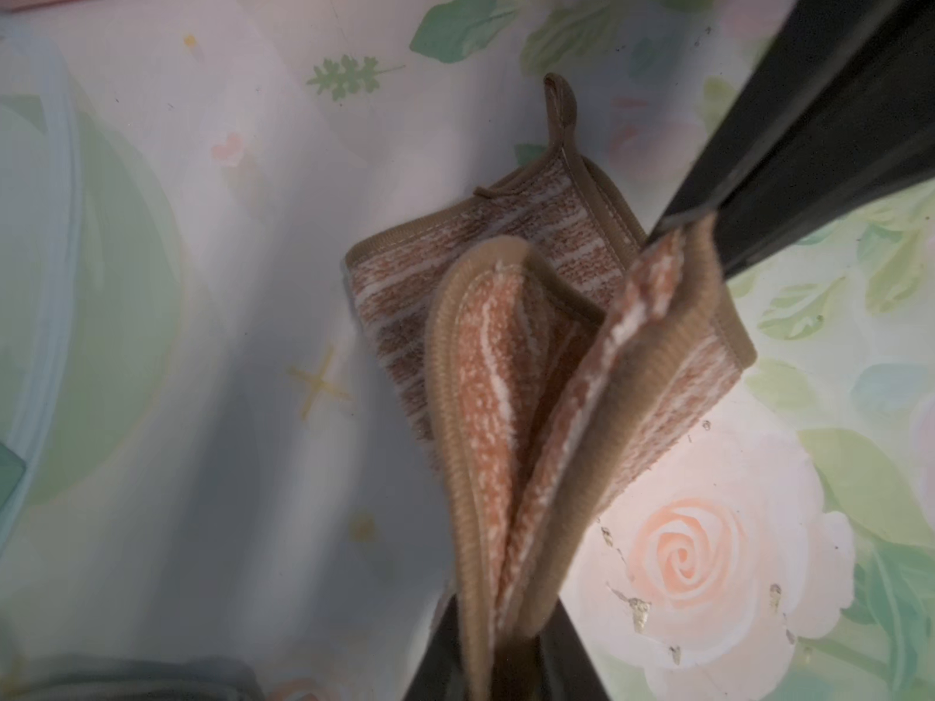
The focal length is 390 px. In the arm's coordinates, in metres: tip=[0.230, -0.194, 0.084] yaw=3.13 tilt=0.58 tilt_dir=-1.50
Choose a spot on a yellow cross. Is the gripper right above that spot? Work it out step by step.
Yellow cross: pixel (315, 381)
Spot straight below the gripper: (508, 587)
Offset right in the picture ≈ -0.089 m
Offset up in the picture ≈ 0.052 m
Picture right, in the arm's axes = (cos(yaw), sin(yaw)) = (cos(3.13), sin(3.13)) = (-1.000, 0.012)
Picture up, in the arm's axes = (-sin(yaw), cos(yaw)) = (-0.012, -1.000)
Move = offset right · picture right + offset up · picture up = -0.089 · (-1.000, 0.012) + 0.052 · (-0.012, -1.000) = (0.088, -0.053) m
Target = tip + move = (0.230, -0.194) + (0.088, -0.053) = (0.318, -0.247) m
Length of the move = √(0.088² + (-0.053)²) = 0.103 m
Lined up (within 0.02 m)? 0.103 ≥ 0.02, so no
